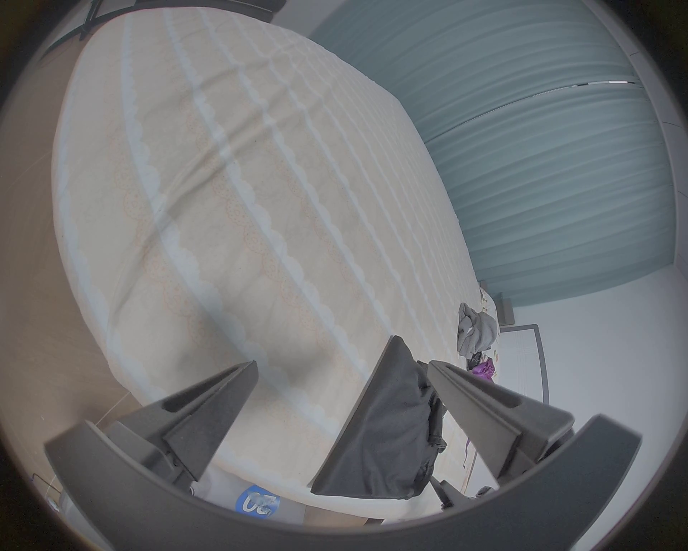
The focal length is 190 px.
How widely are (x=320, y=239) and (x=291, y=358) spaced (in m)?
0.126

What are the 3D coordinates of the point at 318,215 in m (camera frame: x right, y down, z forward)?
(-0.028, -0.069, 0.208)

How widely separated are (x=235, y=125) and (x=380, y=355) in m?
0.326

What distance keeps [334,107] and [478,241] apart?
1.591 m

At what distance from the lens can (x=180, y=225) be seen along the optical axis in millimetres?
106

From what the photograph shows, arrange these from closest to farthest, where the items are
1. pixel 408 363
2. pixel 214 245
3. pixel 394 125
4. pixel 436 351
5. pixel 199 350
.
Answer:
pixel 199 350
pixel 214 245
pixel 408 363
pixel 436 351
pixel 394 125

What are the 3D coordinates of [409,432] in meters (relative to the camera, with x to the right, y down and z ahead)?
(0.102, 0.241, 0.223)

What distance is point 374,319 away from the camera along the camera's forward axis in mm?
245

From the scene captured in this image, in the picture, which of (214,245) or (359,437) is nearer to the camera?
(214,245)

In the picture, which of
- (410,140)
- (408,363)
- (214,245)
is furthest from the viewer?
(410,140)

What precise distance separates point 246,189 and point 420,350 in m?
0.370

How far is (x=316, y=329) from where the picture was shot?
0.580ft

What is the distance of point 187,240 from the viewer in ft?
0.359

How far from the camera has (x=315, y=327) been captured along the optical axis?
0.177 meters

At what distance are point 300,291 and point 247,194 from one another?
0.103 metres

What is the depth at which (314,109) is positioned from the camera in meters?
0.243

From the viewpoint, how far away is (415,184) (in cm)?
51.7

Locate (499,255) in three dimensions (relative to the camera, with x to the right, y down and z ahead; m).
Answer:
(1.351, -0.176, 1.312)

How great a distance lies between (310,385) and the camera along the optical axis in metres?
0.158

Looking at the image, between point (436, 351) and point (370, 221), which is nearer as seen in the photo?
point (370, 221)

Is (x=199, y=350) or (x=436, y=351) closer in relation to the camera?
(x=199, y=350)

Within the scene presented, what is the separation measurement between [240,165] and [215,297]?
0.406 ft

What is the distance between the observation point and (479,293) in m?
1.212
